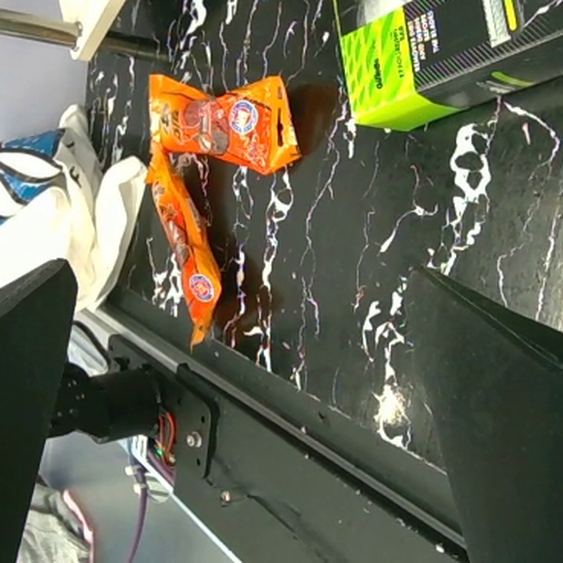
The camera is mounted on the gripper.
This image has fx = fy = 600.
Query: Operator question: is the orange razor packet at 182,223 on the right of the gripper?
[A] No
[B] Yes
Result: A
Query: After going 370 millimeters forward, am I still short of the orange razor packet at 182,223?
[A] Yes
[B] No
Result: B
